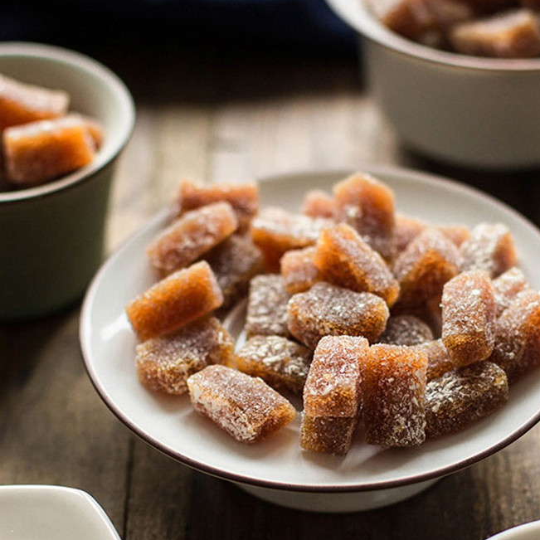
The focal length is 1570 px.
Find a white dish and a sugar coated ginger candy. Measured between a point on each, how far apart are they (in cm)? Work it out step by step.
White dish: at (281, 450), depth ≈ 39.7 cm
Sugar coated ginger candy: at (333, 394), depth ≈ 38.5 cm
Difference across the image ≈ 2.0 cm
Depth difference = 39.7 - 38.5 = 1.2 cm
Distance = √(difference across the image² + depth difference²) = √(2.0² + 1.2²) = 2.3 cm
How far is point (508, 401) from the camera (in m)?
0.406
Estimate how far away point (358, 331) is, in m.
0.409
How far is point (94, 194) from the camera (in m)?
0.480
